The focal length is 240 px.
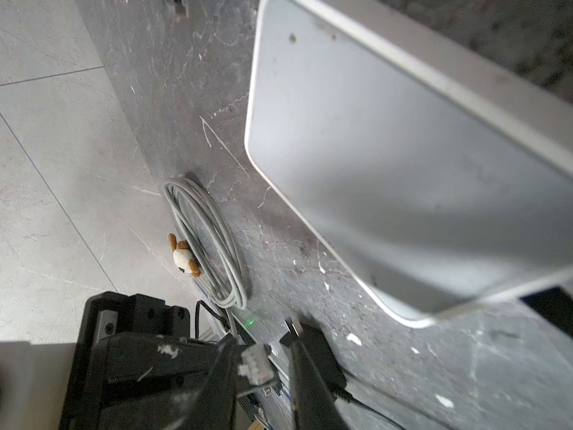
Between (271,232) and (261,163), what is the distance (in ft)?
0.266

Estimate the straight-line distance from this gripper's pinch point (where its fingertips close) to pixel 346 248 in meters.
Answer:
0.051

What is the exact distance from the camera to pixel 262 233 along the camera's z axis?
8.03 inches

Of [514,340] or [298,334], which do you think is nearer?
[514,340]

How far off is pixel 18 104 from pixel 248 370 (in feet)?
1.961

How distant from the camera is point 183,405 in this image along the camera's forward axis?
0.104m

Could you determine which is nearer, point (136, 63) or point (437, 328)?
point (437, 328)

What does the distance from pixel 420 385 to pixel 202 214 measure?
23.6 cm

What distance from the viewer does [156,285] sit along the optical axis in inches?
24.55

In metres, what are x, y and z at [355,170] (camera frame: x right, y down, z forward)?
(0.021, -0.013, 0.078)

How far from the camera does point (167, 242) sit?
621 mm

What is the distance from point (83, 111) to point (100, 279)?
13.83 inches

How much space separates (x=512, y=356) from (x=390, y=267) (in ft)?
0.180

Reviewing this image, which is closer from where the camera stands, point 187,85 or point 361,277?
point 361,277

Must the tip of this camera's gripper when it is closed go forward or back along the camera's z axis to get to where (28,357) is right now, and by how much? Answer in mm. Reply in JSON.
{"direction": "back", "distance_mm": 19}

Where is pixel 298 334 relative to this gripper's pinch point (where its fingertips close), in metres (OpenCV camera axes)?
(0.019, 0.041, 0.104)

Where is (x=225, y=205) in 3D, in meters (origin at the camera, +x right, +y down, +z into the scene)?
(-0.064, -0.009, 0.241)

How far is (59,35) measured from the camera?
0.404m

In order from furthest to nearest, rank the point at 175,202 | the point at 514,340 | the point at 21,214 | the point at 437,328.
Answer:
the point at 21,214 > the point at 175,202 > the point at 437,328 > the point at 514,340

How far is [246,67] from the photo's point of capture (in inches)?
5.03

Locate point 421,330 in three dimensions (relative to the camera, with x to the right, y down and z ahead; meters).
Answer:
(0.063, 0.051, 0.119)

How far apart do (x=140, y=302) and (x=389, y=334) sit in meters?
0.153

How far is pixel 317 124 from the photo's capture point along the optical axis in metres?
0.081

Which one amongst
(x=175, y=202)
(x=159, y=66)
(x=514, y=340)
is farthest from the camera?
(x=175, y=202)

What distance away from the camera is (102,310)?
0.135m

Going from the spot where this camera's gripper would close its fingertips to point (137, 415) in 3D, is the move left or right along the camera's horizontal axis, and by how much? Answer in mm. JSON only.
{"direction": "left", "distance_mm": 57}

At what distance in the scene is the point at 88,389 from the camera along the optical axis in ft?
0.359
